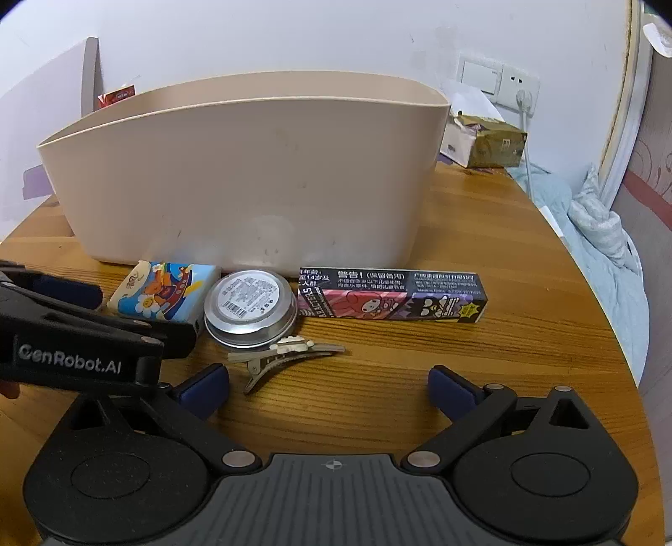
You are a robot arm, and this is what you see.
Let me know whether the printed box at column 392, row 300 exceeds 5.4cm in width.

no

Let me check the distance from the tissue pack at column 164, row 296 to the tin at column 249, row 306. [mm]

53

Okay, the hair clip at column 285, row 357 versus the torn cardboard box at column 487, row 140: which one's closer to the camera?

hair clip

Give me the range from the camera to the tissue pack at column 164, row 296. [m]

0.163

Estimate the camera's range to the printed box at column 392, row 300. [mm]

170

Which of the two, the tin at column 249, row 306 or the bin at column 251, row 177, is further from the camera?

tin

